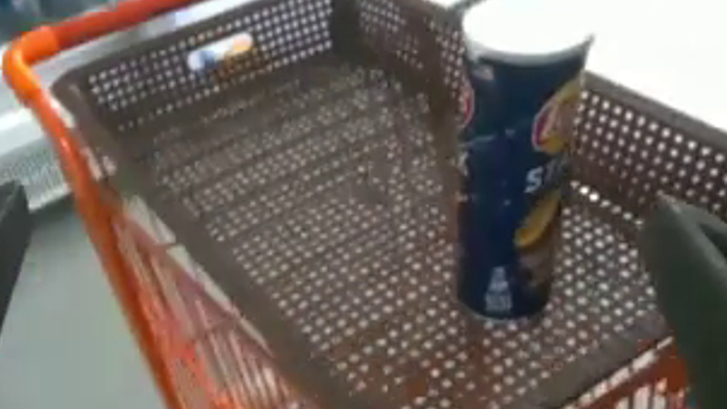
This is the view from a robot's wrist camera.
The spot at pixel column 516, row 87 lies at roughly 433 mm from the camera.
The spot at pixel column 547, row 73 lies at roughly 427 mm from the camera.
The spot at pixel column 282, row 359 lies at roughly 457 mm from the camera.
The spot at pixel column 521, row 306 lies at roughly 544 mm from the camera.
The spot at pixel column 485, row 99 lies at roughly 445 mm from the camera.
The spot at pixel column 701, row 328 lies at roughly 112 mm from the camera.
